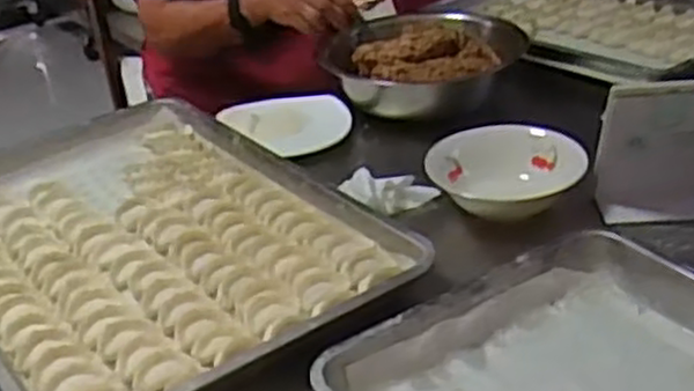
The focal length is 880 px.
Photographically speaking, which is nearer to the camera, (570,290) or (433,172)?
(570,290)

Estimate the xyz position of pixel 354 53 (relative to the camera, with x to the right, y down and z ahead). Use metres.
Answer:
(0.010, -0.191, 1.198)

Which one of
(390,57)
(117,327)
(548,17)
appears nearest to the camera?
(117,327)

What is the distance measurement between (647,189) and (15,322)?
641 millimetres

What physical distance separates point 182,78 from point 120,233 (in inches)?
19.44

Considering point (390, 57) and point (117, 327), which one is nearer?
point (117, 327)

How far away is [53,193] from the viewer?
3.339 ft

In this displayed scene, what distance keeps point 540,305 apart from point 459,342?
89mm

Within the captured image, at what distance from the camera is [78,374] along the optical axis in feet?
2.431

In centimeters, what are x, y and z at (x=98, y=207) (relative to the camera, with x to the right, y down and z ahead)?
(-27.8, 1.4, 99.2)

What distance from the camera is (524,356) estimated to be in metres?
0.742

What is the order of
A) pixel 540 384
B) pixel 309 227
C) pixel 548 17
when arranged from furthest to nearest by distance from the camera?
pixel 548 17 → pixel 309 227 → pixel 540 384

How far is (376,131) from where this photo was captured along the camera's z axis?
115.4 centimetres

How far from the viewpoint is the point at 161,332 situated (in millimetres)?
784

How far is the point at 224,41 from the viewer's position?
132.4cm

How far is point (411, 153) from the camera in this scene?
111.0 centimetres

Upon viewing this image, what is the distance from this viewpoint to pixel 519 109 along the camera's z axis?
4.276ft

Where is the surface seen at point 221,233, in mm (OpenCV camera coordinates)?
(-131, 40, 922)

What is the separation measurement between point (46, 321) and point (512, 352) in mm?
428

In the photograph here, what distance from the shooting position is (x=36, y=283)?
34.60 inches

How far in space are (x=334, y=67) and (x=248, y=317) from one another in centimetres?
48.5

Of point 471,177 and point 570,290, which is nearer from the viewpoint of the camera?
point 570,290

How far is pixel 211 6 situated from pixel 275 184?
40.0 centimetres
